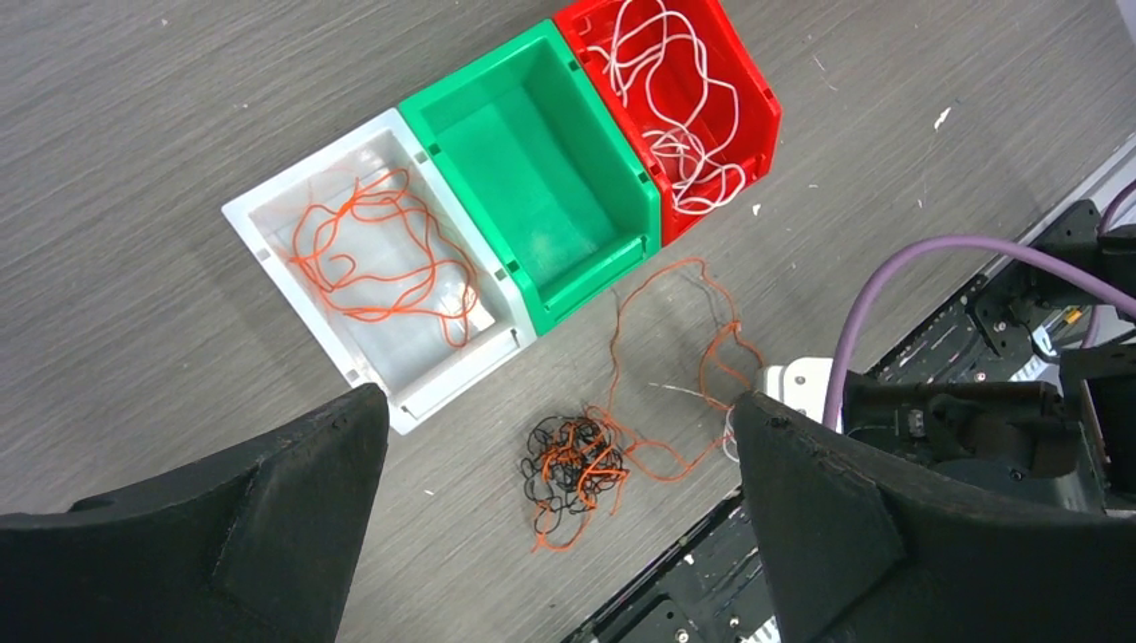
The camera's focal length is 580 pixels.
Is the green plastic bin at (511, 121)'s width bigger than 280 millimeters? no
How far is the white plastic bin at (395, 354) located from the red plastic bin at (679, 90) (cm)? I get 30.9 centimeters.
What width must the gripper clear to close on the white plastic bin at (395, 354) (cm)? roughly 11.9 centimeters
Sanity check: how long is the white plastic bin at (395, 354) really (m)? Estimated 0.181 meters.
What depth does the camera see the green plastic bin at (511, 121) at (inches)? The camera is 17.9 inches from the green plastic bin at (511, 121).
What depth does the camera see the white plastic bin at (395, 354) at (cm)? 43.4 centimeters.
